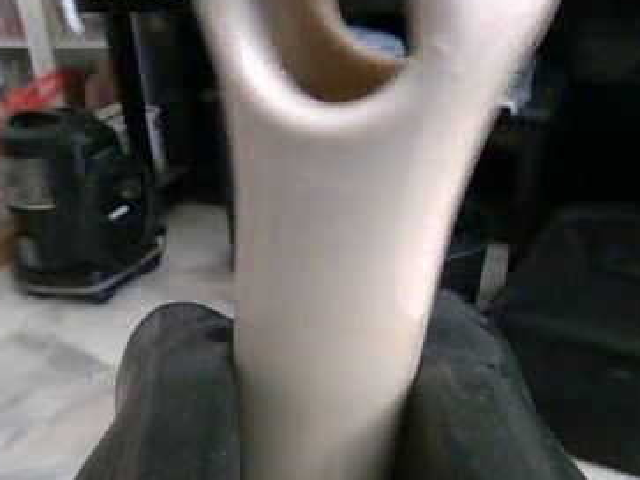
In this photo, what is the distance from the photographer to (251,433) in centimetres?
8.0

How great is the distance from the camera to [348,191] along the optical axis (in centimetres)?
6.5

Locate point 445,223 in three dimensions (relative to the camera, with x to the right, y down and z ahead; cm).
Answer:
(1.2, -0.2, 7.1)

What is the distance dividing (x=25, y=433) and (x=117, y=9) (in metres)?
0.869

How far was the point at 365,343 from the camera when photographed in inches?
2.85

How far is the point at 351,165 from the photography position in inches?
2.50

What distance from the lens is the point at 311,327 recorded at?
0.071m

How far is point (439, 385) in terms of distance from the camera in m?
0.075

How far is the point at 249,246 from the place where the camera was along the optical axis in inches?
2.82

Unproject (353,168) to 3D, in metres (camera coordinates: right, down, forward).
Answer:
(0.003, -0.006, 0.064)

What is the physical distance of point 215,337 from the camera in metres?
0.079

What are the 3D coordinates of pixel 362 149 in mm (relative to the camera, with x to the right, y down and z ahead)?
(3, -8, 63)

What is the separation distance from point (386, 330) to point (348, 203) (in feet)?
0.049

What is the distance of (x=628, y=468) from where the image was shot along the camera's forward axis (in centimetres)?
104.4

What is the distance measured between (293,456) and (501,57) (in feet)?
0.152

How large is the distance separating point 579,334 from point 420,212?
0.997 meters
